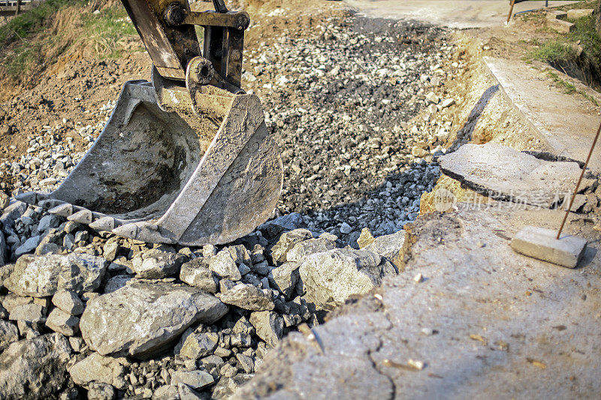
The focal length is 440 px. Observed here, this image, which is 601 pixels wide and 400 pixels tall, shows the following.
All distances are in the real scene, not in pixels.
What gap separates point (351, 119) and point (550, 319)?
4414 mm

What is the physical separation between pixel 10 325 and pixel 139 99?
6.55 feet

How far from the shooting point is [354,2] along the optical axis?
375 inches

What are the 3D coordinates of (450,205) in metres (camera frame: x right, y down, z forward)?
(1.11, 0.04, 3.23)

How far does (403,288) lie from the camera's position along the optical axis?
1998 mm

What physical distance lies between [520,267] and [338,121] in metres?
4.08

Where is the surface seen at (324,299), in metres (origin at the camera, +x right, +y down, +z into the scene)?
(0.16, 0.66, 2.87)

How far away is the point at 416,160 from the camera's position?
5.48 metres

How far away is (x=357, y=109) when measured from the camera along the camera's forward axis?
6.18 m

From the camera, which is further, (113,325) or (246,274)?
(246,274)

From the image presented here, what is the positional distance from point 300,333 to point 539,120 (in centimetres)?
356

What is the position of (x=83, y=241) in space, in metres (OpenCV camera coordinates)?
(-1.54, 0.29, 3.11)

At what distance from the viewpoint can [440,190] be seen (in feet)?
12.0

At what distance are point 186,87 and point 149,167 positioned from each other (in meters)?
0.98

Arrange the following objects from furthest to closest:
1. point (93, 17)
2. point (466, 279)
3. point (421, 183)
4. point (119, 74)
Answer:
point (93, 17)
point (119, 74)
point (421, 183)
point (466, 279)

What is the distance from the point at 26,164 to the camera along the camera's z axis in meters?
5.55

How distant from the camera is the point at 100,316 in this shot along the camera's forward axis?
241 centimetres

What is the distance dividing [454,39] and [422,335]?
22.8 ft

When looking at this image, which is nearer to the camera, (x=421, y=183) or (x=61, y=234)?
(x=61, y=234)

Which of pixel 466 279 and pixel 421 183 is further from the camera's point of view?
pixel 421 183

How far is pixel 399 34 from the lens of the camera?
7.76 metres

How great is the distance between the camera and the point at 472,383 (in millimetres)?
1603

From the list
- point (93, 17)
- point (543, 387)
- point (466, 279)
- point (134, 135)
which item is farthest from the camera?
point (93, 17)
